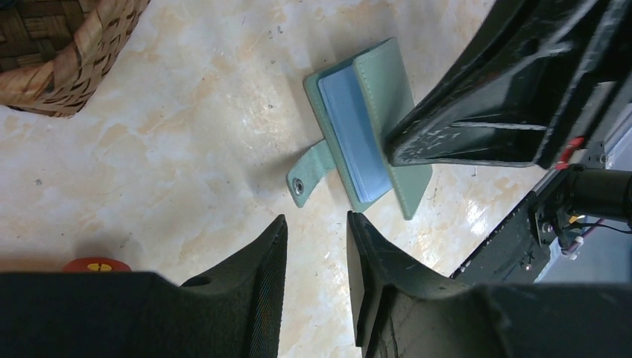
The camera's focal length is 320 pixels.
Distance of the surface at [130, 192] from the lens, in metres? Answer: Roughly 0.160 metres from the viewpoint.
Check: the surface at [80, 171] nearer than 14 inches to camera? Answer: yes
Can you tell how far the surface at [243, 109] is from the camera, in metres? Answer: About 0.185 metres.
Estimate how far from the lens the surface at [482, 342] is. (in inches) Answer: 1.4 inches.
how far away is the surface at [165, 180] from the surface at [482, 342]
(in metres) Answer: I'd say 0.167 metres.
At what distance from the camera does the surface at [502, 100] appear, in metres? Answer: Roughly 0.165 metres from the viewpoint.
